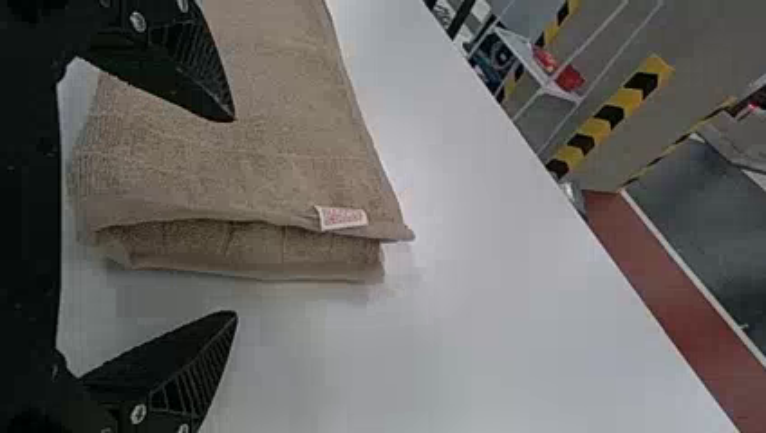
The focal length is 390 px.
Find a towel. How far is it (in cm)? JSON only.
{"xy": [197, 192], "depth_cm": 20.6}
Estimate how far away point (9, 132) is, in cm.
9.1
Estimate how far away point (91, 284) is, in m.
0.165
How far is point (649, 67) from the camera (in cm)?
177.8
